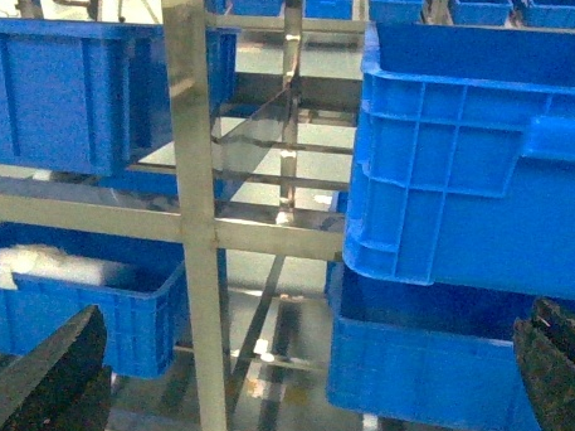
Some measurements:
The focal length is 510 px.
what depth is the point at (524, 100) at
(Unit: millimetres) Roughly 326 millimetres
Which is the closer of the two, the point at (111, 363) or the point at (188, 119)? The point at (188, 119)
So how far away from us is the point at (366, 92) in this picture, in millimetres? Roughly 373 millimetres
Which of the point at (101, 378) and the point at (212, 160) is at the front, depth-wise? The point at (101, 378)
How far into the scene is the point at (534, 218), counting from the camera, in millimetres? Roughly 365 millimetres
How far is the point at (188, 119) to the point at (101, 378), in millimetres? Roughly 395 millimetres
